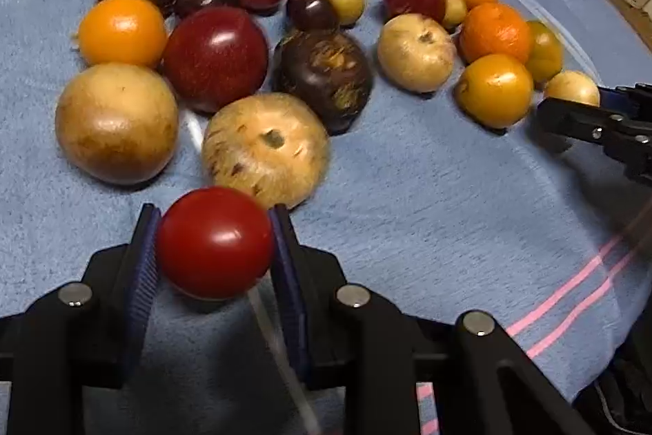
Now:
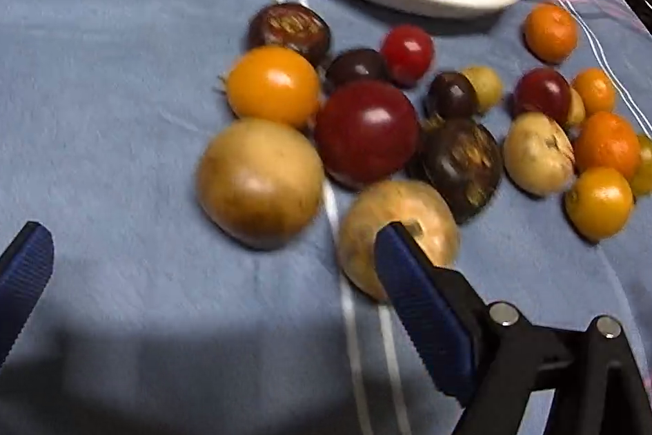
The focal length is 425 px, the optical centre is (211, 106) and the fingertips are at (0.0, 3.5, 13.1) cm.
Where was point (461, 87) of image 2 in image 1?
[318, 0]
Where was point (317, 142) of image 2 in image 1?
[168, 75]
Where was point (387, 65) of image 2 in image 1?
out of view
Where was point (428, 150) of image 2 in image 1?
[285, 63]
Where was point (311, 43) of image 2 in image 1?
out of view
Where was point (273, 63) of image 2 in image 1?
[116, 10]
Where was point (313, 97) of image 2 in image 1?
[158, 33]
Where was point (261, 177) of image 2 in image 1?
[107, 113]
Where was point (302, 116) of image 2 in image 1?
[150, 54]
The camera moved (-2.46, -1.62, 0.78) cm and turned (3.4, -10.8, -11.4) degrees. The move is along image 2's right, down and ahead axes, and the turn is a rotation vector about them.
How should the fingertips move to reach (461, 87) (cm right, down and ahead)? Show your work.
Match in image 1: (318, 0)
Lens distortion: too large to triangulate
Depth ≈ 17.6 cm
Right of the camera ≈ 11.8 cm
Down from the camera ≈ -0.9 cm
From the fingertips = (right, down, depth) − fingertips = (11.8, -0.9, 17.6) − (0.0, 3.5, 13.1) = (11.8, -4.4, 4.5) cm
Between the fingers? no
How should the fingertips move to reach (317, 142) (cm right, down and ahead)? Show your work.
Match in image 1: (168, 75)
Lens distortion: small
Corrected for the turn = (168, 75) rotated by (-3.4, 10.8, 11.4) degrees = (252, 100)
Shift in x = 252 − 317 = -65 px
Pixels from centre = 252 − 211 = 41 px
Depth = (focal length × move right − pixels from centre × move ahead) ÷ shift = (425 × (-2.46) − 41 × 0.78) ÷ (-65) = (-1045.5 − 31.98) ÷ (-65) = -1077.48 ÷ (-65) = 16.6 cm
Right of the camera = (x − centre x) × depth ÷ focal length = (317 − 211) × 16.6 ÷ 425 = 4.1 cm
Down from the camera = (y − centre y) × depth ÷ focal length = (142 − 106) × 16.6 ÷ 425 = 1.4 cm
From the fingertips = (right, down, depth) − fingertips = (4.1, 1.4, 16.6) − (0.0, 3.5, 13.1) = (4.1, -2.1, 3.5) cm
Between the fingers? no
